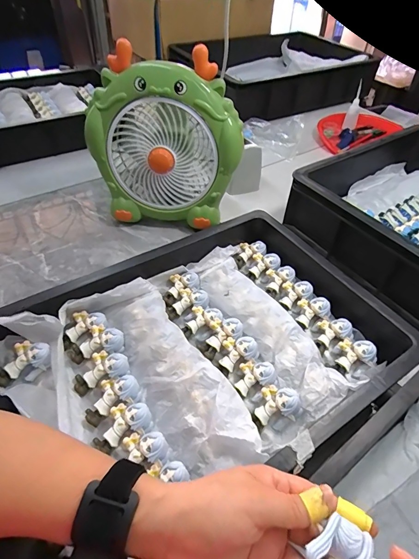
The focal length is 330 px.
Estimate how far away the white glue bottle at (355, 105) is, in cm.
92.6
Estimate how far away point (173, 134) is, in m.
0.524
